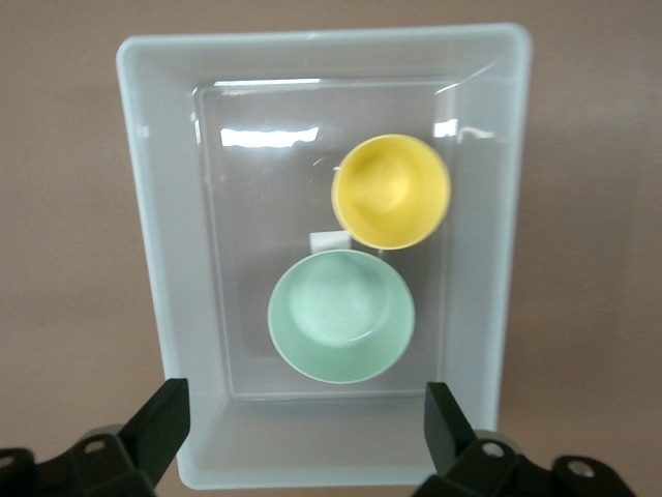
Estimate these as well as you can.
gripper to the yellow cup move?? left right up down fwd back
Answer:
6.0 centimetres right, 10.6 centimetres up and 19.5 centimetres forward
